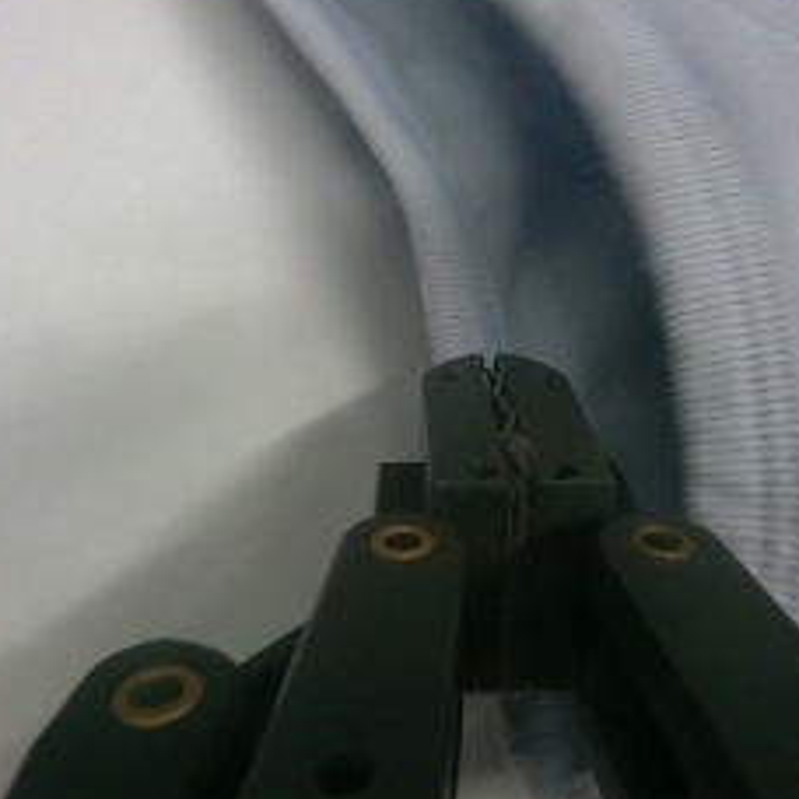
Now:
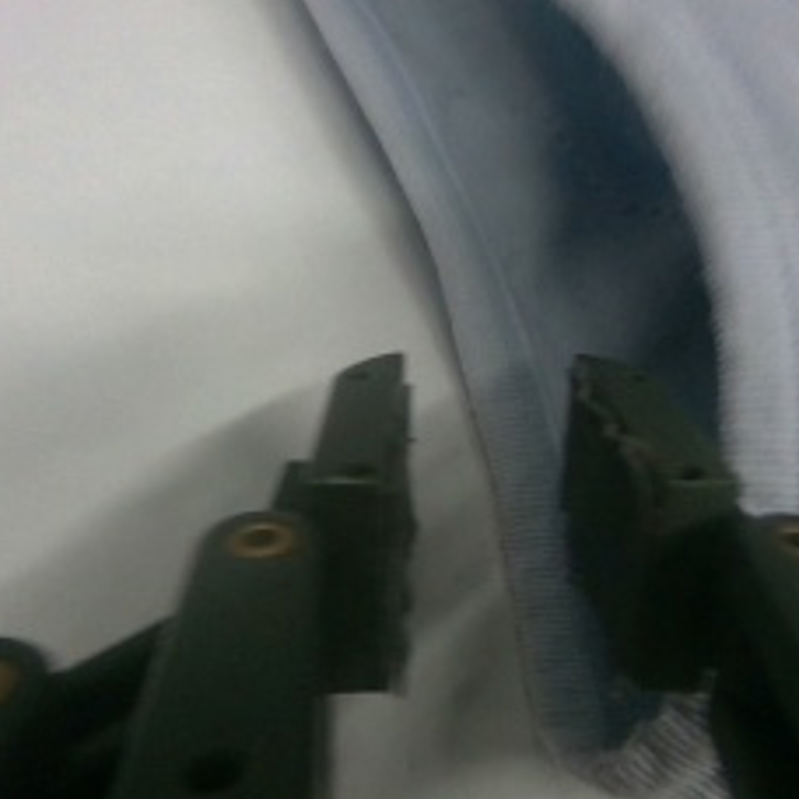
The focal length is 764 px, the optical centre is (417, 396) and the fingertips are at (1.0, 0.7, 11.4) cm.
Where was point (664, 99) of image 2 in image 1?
[594, 85]
